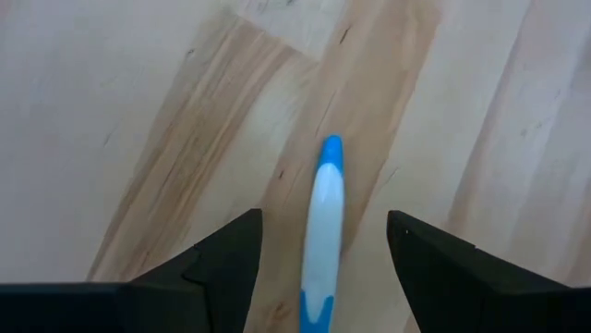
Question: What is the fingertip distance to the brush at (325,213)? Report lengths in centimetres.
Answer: about 0.6 cm

